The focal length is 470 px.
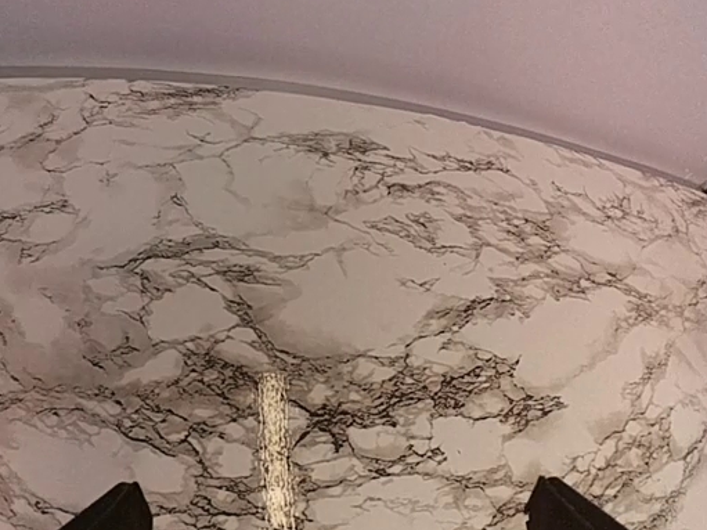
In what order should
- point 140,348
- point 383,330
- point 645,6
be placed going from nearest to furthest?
point 140,348 → point 383,330 → point 645,6

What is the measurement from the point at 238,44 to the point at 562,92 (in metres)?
0.39

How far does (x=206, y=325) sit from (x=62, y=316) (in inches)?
3.80

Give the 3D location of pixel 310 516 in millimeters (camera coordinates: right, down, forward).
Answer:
(-24, 145, 243)

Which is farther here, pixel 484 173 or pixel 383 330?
pixel 484 173

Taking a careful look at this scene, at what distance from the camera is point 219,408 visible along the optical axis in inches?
10.31

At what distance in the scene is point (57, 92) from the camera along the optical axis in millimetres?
355

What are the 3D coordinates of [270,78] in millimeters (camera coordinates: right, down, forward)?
(-87, -199, 467)

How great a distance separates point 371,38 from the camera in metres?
0.44

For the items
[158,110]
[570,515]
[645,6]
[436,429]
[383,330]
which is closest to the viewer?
[570,515]

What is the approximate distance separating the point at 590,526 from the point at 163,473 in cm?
23.2

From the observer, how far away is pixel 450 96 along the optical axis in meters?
0.52

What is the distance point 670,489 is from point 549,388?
168 millimetres

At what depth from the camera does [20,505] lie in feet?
0.62

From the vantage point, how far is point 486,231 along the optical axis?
413 mm

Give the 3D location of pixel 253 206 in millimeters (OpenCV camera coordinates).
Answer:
(-76, -45, 350)

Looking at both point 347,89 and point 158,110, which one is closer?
point 158,110

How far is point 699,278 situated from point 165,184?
0.64m

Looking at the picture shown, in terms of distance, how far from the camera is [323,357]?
11.85 inches

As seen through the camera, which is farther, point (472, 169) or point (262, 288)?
point (472, 169)

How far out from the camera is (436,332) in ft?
1.11

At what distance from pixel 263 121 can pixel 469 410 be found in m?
0.30

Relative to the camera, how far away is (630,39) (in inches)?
17.92
